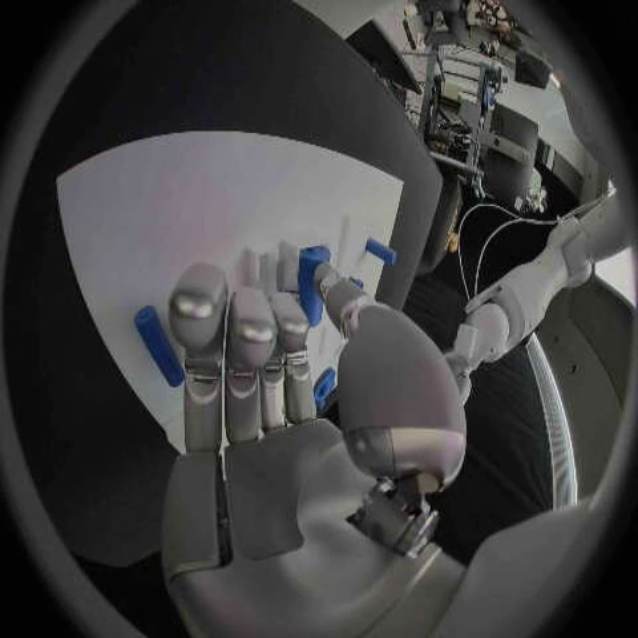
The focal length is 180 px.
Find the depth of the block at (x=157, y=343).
3.3 in

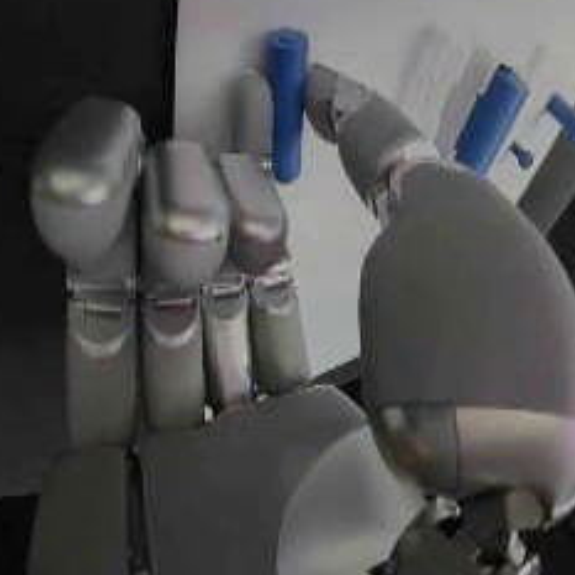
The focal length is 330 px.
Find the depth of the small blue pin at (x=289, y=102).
4.1 in

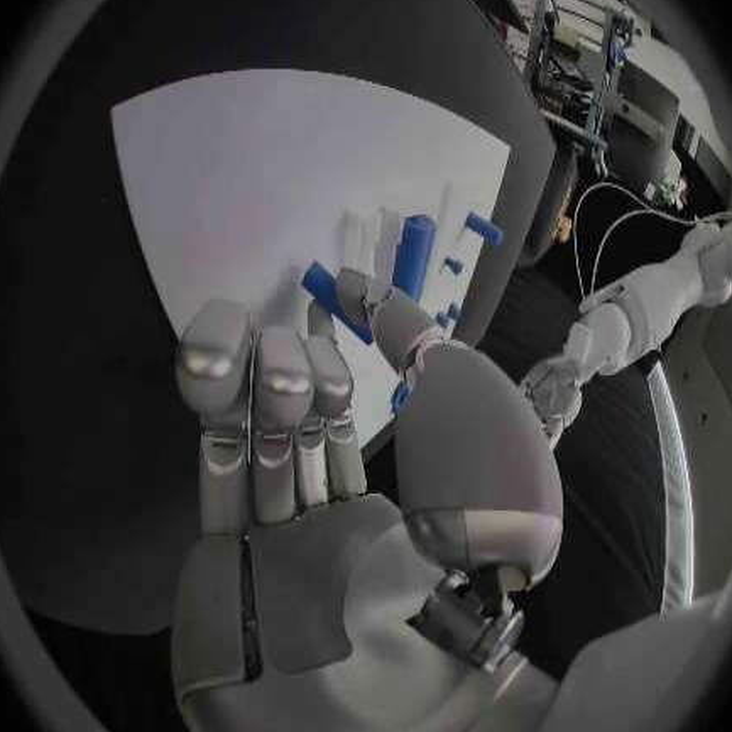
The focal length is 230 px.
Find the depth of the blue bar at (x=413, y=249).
6.1 in

